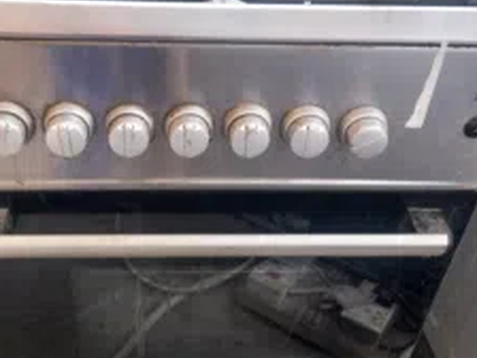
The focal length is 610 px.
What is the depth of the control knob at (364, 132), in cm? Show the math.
Endpoints: (364, 106), (364, 159)
Real size ≈ 5.3 cm
Size in the image = 159 − 106 = 53 px
Depth = focal length × real size ÷ size in the image = 610 × 5.3 ÷ 53 = 61.0 cm
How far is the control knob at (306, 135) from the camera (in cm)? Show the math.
Endpoints: (306, 105), (306, 159)
Real size ≈ 5.3 cm
Size in the image = 159 − 105 = 54 px
Depth = focal length × real size ÷ size in the image = 610 × 5.3 ÷ 54 = 59.9 cm
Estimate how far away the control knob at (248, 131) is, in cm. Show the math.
Endpoints: (248, 103), (248, 159)
Real size ≈ 5.5 cm
Size in the image = 159 − 103 = 56 px
Depth = focal length × real size ÷ size in the image = 610 × 5.5 ÷ 56 = 59.9 cm
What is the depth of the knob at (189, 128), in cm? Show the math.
Endpoints: (189, 104), (189, 158)
Real size ≈ 5.3 cm
Size in the image = 158 − 104 = 54 px
Depth = focal length × real size ÷ size in the image = 610 × 5.3 ÷ 54 = 59.9 cm
